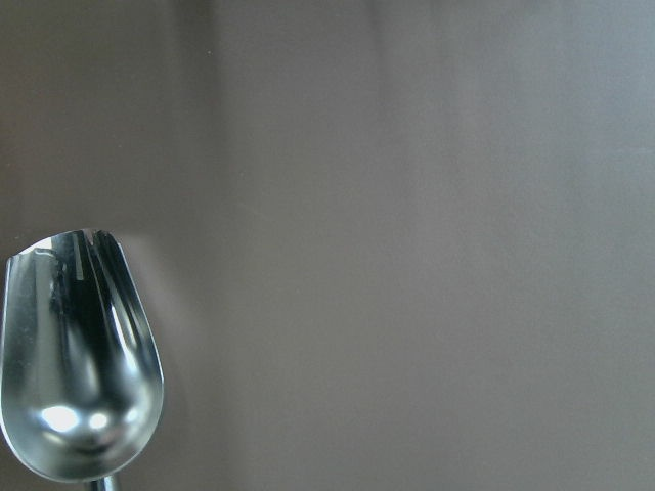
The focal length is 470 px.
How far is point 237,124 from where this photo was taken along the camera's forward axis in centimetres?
30.8

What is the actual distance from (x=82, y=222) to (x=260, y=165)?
0.400 feet

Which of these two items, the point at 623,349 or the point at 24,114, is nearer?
the point at 24,114

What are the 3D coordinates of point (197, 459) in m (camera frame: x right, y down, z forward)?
(-0.090, 0.148, 0.325)

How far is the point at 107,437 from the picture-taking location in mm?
292

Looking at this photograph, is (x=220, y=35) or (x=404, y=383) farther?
(x=404, y=383)

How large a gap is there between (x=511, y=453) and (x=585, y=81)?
0.26 metres

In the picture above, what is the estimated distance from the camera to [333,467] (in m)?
0.33

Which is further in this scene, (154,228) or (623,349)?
(623,349)

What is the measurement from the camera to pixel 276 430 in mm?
326

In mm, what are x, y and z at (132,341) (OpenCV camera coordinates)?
(-123, 61, 296)

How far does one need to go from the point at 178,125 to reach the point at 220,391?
17.9 cm

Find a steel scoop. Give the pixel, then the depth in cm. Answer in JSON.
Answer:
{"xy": [76, 358], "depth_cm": 29.1}

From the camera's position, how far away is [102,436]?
0.29 metres

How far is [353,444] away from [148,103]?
0.27 meters

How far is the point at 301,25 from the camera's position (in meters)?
0.30

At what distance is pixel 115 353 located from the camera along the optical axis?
295 millimetres

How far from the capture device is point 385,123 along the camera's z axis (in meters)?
0.31
